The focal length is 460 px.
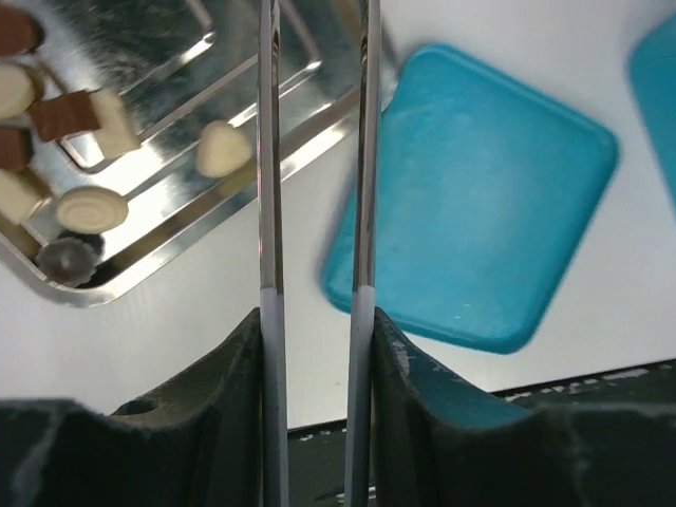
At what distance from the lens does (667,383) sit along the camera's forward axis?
0.441 m

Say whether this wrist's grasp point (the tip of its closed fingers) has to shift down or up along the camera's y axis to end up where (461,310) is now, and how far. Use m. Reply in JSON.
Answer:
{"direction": "down", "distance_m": 0.024}

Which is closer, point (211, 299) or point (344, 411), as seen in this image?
point (211, 299)

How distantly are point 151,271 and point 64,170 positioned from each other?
0.246ft

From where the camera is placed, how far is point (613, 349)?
1.347 ft

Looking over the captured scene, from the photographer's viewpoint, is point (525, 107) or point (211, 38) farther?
point (525, 107)

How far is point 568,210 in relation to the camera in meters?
0.350

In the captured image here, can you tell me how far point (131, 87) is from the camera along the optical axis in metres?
0.250

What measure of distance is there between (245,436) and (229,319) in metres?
0.231

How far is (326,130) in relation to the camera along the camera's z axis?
276 mm

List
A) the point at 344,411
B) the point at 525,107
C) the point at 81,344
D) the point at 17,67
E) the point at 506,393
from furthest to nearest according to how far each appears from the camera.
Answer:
the point at 506,393 > the point at 344,411 > the point at 525,107 > the point at 81,344 > the point at 17,67

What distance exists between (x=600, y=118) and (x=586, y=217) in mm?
73

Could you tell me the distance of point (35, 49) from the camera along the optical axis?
0.763ft

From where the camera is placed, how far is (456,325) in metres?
0.354

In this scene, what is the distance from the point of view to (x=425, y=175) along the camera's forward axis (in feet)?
1.017

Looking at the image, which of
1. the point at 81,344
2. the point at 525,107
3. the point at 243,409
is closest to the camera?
the point at 243,409

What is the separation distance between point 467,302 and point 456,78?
0.161m

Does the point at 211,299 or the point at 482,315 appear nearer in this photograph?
the point at 211,299

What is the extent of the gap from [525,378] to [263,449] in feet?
1.117

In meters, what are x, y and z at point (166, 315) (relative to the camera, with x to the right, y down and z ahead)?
(-0.113, 0.041, 0.296)

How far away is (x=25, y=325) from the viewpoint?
0.274m

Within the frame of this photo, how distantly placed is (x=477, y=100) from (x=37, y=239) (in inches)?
11.31

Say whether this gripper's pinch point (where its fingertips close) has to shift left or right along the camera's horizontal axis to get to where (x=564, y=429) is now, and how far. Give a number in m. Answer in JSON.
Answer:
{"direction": "right", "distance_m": 0.023}

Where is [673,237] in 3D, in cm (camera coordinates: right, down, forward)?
(28.2, -1.4, 39.0)

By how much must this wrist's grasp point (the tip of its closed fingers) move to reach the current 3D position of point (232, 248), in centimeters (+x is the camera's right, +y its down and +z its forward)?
(-6.2, -2.2, 14.5)

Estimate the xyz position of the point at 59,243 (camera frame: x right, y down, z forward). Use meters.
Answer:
(-0.156, -0.006, 0.249)

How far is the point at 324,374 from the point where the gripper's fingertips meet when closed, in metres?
0.203
